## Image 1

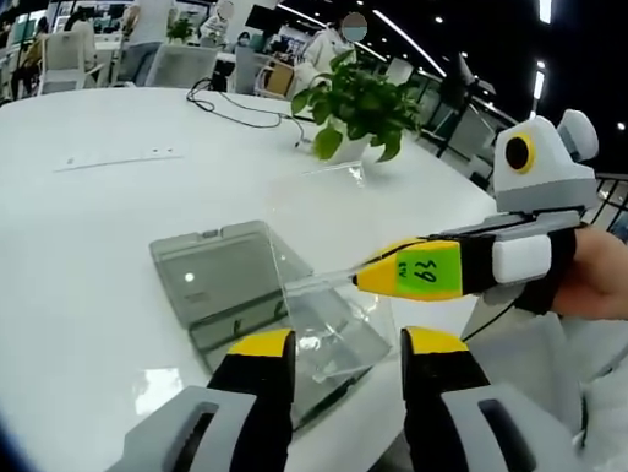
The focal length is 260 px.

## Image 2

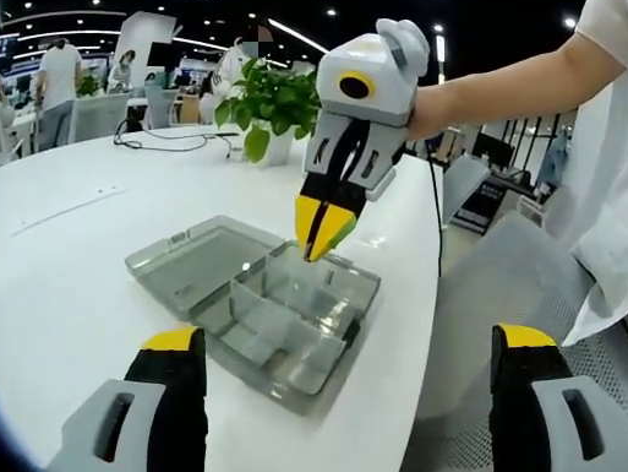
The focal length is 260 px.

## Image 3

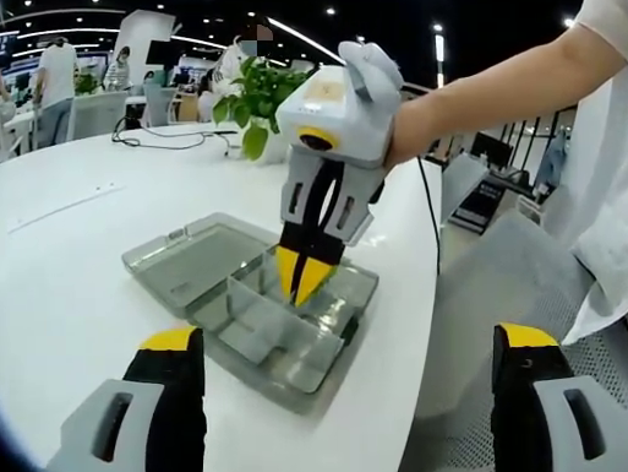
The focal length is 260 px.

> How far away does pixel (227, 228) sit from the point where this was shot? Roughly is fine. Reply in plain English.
It's about 33 cm away.
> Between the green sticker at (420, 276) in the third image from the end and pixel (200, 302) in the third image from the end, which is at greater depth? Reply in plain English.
Pixel (200, 302) in the third image from the end, by depth.
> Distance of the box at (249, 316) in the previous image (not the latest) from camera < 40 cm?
yes
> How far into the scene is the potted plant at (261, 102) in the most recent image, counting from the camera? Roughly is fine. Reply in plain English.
Estimated at 60 cm.
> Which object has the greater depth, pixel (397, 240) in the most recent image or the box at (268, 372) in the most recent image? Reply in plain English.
Pixel (397, 240) in the most recent image, it's more distant.
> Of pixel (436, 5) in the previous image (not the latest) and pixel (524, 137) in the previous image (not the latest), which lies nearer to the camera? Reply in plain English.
Pixel (436, 5) in the previous image (not the latest) is the nearer one.
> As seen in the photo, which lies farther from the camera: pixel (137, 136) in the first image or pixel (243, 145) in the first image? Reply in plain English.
Pixel (243, 145) in the first image, I'd say.
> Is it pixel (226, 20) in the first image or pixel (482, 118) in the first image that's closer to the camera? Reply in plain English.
pixel (226, 20) in the first image
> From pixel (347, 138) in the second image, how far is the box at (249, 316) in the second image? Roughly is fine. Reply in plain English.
Around 18 cm.
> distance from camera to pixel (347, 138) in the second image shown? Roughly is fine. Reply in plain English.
About 21 cm from the camera.
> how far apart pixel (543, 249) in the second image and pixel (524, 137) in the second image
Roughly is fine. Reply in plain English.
That's roughly 517 cm.
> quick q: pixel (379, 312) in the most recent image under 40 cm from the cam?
yes
